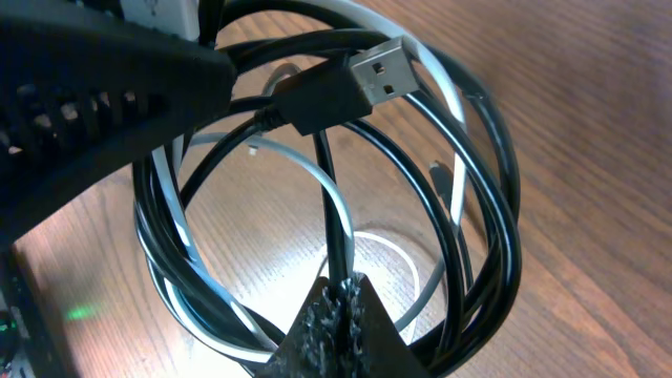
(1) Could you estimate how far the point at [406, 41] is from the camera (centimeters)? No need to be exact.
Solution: 7
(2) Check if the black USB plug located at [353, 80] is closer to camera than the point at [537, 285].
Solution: yes
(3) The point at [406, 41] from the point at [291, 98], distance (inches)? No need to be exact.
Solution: 1
